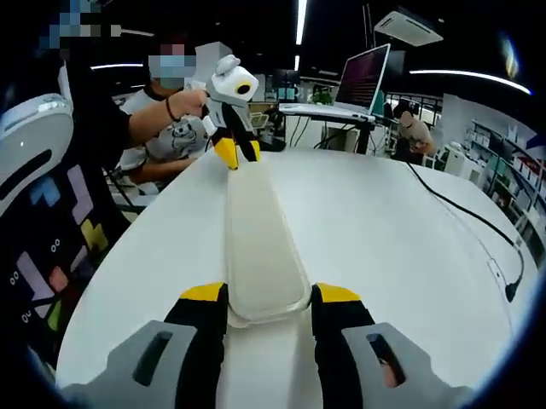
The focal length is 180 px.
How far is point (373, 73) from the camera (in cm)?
34.7
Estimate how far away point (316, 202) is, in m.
0.25
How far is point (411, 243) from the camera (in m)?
0.18
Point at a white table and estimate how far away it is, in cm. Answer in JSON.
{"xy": [384, 247], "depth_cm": 17.6}
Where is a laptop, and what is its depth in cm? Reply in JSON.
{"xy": [363, 78], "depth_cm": 40.3}
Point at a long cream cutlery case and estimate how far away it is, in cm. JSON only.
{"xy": [259, 243], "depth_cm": 14.0}
